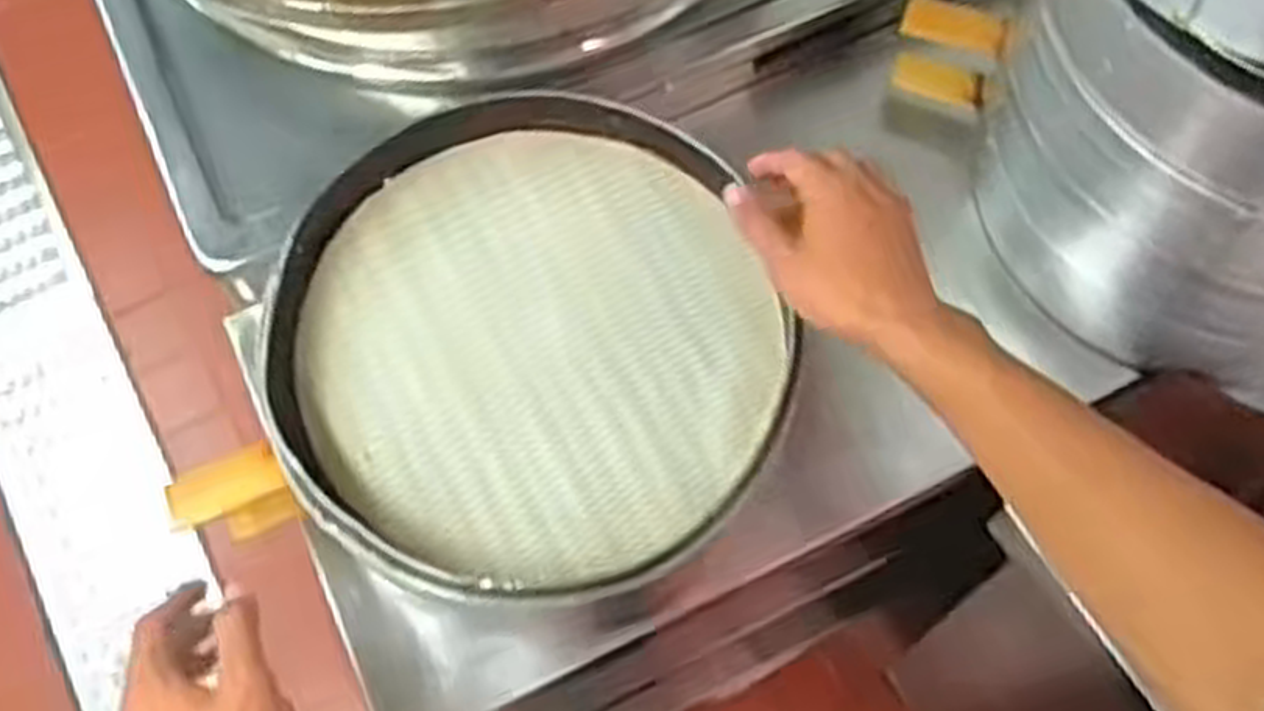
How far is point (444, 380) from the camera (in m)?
0.662
